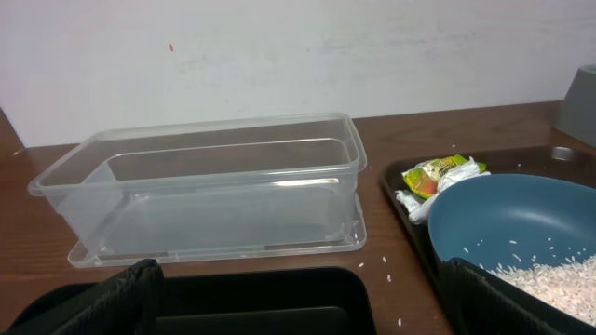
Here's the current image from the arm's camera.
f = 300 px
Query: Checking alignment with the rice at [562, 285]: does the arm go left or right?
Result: right
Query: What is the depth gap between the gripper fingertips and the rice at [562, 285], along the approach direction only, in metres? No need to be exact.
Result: roughly 0.11 metres
